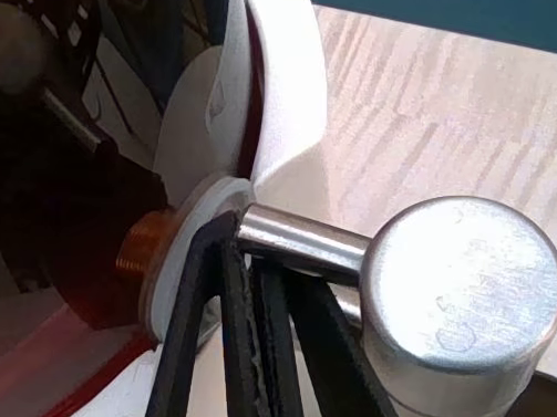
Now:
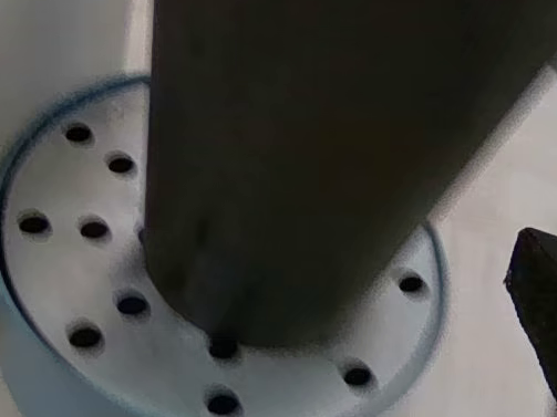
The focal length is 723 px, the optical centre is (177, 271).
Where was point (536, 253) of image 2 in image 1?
on the gripper
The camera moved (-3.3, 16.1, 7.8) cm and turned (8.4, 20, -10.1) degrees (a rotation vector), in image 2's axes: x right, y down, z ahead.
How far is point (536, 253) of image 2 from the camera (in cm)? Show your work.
Match in image 1: it moves with the camera, so can't triangulate
Estimated depth ≈ 11.6 cm
